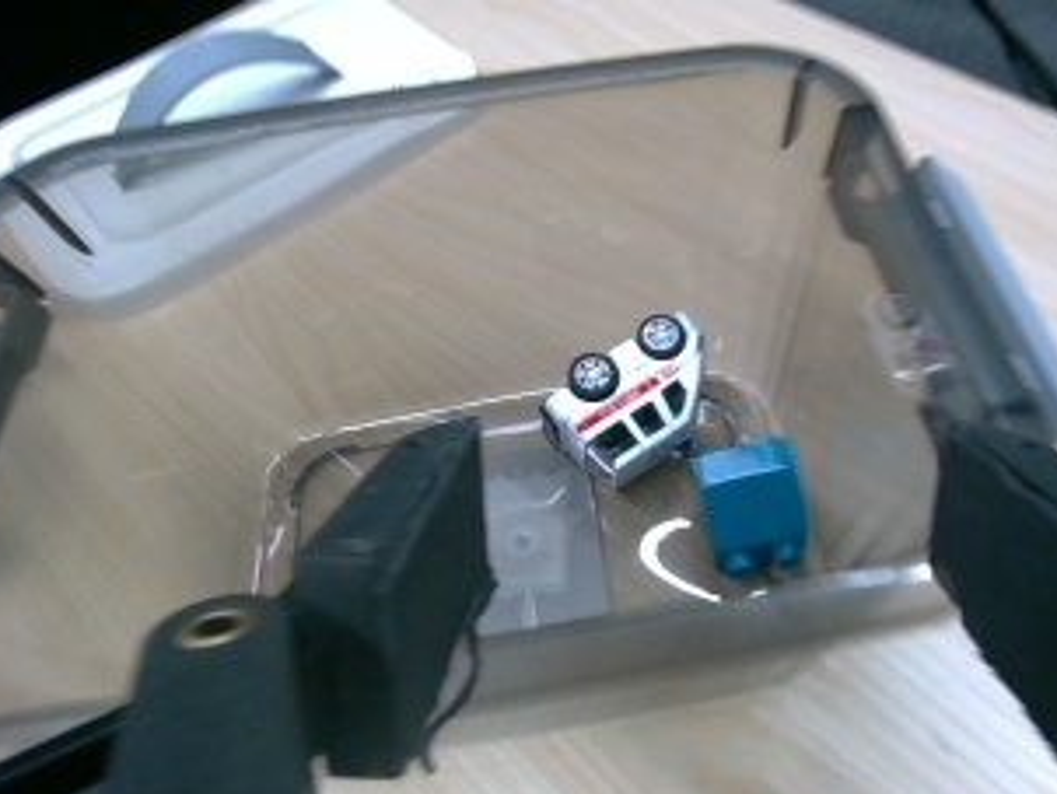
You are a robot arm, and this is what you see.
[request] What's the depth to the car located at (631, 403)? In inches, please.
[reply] 10.0 in.
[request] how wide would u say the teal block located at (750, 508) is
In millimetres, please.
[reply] 33 mm.
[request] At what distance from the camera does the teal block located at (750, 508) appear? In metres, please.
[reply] 0.246 m.
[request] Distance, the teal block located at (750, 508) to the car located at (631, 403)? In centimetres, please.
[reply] 5.2 cm.
